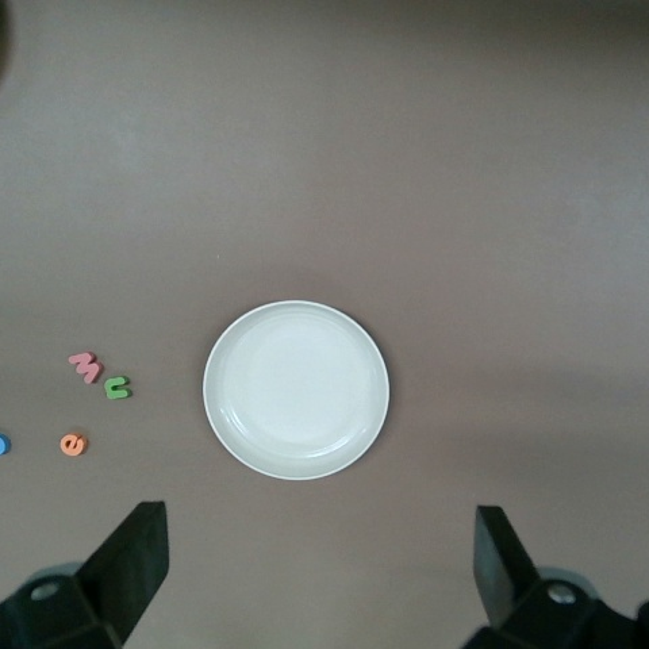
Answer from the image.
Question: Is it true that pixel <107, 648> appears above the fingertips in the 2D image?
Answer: No.

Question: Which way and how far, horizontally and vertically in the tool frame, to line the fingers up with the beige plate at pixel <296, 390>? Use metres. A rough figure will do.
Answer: You'd move 0.06 m to the left and 0.06 m down.

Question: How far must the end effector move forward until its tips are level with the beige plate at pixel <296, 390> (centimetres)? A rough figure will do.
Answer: 41 cm forward.

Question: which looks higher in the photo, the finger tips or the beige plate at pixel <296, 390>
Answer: In the photo, the beige plate at pixel <296, 390> appears higher than the finger tips.

